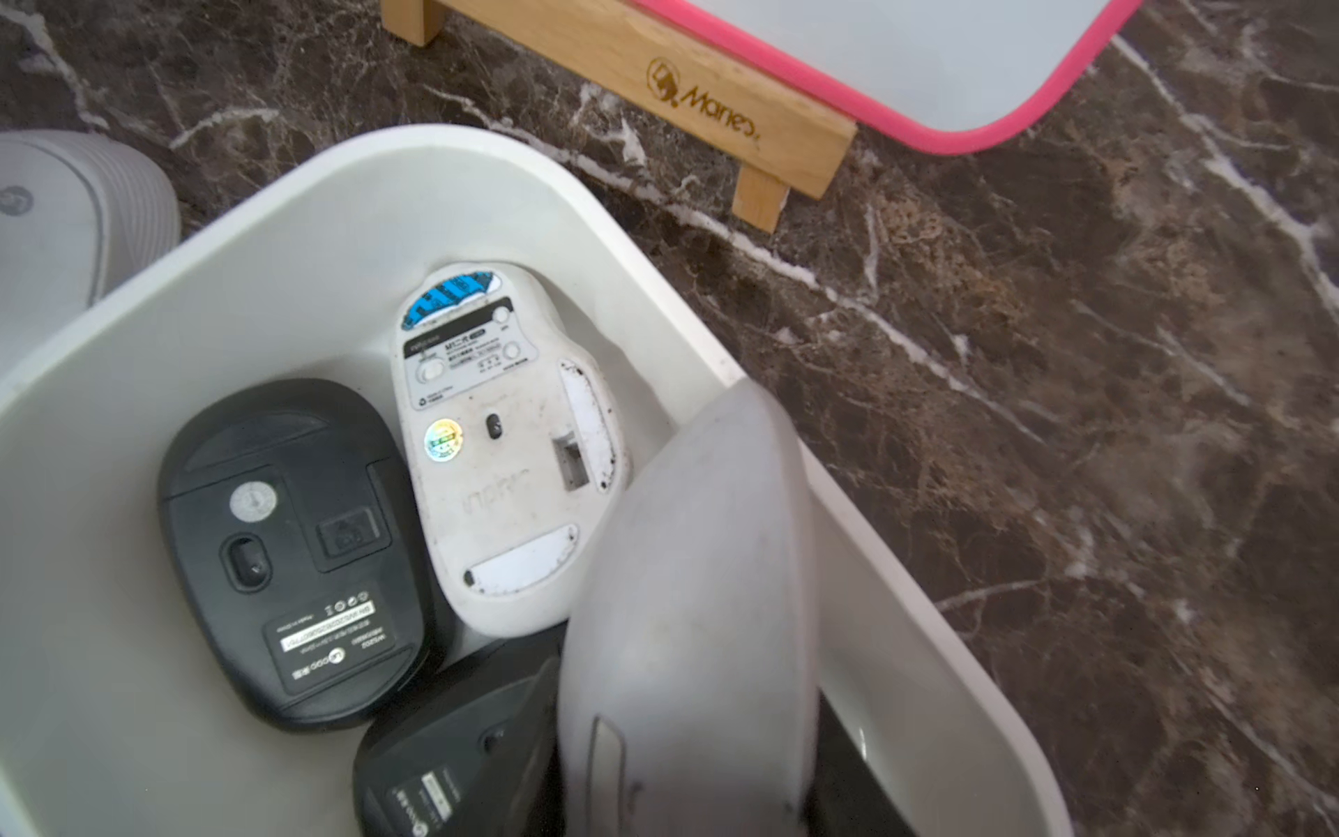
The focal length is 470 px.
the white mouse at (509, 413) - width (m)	0.06
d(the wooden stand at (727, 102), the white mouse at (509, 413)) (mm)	105
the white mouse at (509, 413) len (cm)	11
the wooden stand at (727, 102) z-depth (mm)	135
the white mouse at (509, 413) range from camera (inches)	5
